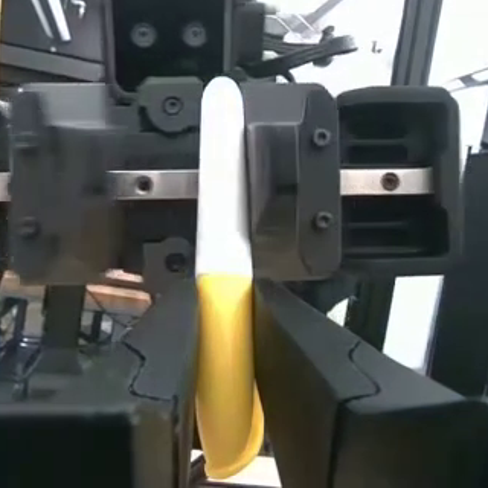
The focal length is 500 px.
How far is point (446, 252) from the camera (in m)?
0.159
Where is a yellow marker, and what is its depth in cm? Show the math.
Pixel: (227, 397)
Opposite edges: (197, 279), (252, 276)
Span in the image = sqrt((252 - 197)**2 + (279 - 276)**2) = 55 px
Real span ~ 1.1 cm
Distance from the camera = focal length * real span / span in the image = 500 * 1.1 / 55 = 10.0 cm
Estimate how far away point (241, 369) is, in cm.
9.4
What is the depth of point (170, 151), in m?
0.164
